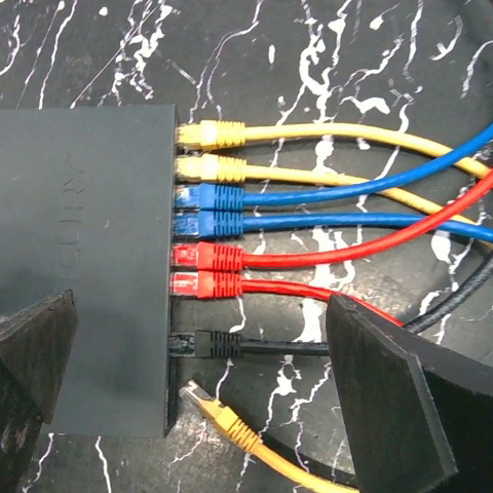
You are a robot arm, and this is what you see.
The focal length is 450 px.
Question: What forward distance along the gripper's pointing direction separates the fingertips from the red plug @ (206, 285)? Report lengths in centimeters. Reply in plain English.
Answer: The fingertips would draw even with the red plug @ (206, 285) after a forward move of 4.3 cm.

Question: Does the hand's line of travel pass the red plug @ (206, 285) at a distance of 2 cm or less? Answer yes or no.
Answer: no

